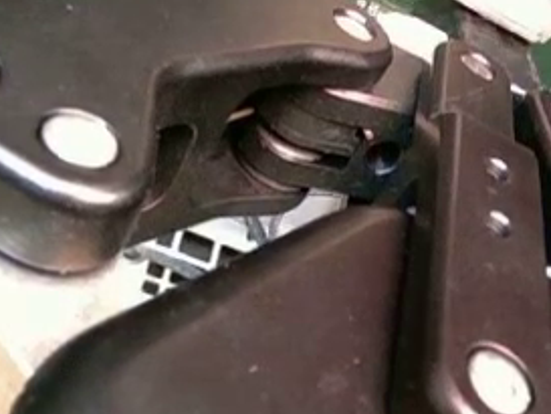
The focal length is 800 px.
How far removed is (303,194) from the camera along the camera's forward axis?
13.4 centimetres

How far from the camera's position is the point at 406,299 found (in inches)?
3.26

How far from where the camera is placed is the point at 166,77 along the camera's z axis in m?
0.098

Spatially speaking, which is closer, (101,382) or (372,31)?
(101,382)

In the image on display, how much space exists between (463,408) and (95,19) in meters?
0.063

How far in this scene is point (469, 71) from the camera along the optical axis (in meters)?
0.125

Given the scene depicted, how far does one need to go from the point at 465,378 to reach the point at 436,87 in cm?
6.0

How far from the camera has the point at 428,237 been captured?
8.7 centimetres

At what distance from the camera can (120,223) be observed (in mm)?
84

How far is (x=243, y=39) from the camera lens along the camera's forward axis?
10.9 centimetres

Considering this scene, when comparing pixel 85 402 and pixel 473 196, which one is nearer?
pixel 85 402

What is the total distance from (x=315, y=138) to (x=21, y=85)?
52 mm

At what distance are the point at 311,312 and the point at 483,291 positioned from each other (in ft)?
0.058

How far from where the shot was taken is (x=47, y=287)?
0.278 ft

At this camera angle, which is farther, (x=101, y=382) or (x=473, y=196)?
(x=473, y=196)

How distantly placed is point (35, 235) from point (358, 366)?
3.4 cm

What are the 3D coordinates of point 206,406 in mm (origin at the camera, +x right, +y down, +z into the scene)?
(-6, 17, 67)

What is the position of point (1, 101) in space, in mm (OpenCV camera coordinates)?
(-27, -10, 84)

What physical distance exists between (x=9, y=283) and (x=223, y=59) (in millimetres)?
39

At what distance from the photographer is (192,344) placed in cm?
7.1

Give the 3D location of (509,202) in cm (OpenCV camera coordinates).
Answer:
(2.8, -0.1, 9.4)
